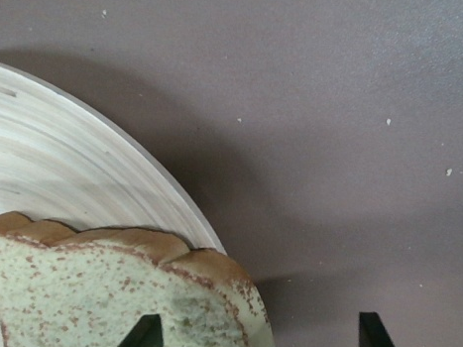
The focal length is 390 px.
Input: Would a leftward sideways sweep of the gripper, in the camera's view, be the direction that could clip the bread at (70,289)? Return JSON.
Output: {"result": "yes"}
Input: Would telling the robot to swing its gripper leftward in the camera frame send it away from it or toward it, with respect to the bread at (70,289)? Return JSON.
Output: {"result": "toward it"}
